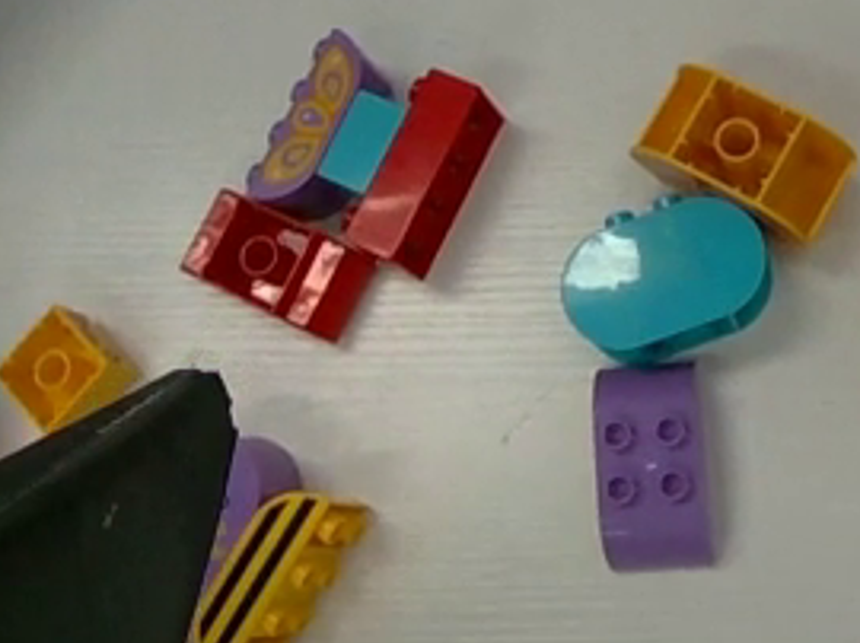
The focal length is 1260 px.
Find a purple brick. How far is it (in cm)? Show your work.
Pixel: (654, 501)
Edge pixels: (644, 370), (660, 567)
Apparent size = √((660 - 644)² + (567 - 370)²) = 198 px
Actual size ≈ 5.8 cm
Depth = focal length · actual size / apparent size = 1260 · 5.8 / 198 = 36.9 cm
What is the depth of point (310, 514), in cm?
37.7
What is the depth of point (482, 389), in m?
0.408
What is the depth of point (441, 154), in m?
0.399
